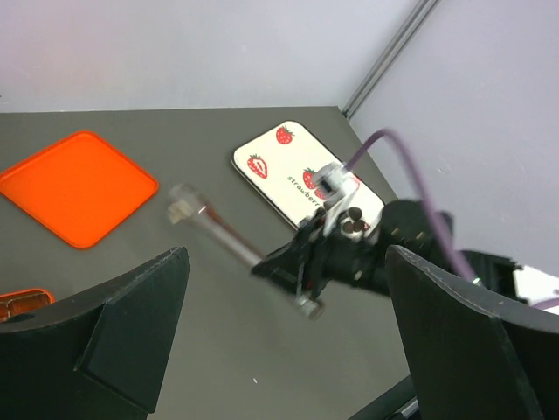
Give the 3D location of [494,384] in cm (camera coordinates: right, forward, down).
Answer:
(4.4, 7.1, 3.7)

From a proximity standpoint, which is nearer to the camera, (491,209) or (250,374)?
(250,374)

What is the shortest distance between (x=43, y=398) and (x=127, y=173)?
0.622 metres

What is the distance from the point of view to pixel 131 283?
3.98 inches

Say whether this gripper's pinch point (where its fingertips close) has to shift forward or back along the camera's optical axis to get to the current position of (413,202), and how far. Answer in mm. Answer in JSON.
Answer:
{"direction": "forward", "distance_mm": 193}

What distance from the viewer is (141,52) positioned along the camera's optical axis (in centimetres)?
61.7

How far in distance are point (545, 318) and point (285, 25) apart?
0.756 meters

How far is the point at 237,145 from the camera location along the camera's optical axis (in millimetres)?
783

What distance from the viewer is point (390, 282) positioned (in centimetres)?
14.3

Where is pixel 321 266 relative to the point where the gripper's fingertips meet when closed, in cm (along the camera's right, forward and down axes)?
(4.2, 24.1, 4.4)

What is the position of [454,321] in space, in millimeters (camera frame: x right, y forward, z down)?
(44, 88, 29)

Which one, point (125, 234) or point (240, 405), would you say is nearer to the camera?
point (240, 405)

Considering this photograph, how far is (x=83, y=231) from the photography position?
0.542 meters

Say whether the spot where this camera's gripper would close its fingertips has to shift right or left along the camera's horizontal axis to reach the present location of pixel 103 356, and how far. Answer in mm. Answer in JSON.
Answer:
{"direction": "left", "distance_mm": 45}

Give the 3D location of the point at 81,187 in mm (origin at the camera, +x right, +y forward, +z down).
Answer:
(-346, 579, -39)

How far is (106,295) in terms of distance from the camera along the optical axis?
9.1 cm

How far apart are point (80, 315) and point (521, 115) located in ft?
2.779

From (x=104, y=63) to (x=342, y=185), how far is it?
1.664 ft

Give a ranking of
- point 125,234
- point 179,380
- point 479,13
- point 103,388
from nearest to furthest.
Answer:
1. point 103,388
2. point 179,380
3. point 125,234
4. point 479,13

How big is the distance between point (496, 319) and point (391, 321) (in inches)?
26.79

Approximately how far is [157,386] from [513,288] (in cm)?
34.9

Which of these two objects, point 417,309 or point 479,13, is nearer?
point 417,309

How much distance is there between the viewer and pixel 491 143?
29.66 inches

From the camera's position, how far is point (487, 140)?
2.489 ft

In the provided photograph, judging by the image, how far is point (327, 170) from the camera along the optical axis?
378 mm

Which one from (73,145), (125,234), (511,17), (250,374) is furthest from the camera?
(511,17)

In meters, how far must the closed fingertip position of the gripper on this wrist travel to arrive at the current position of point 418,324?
0.060
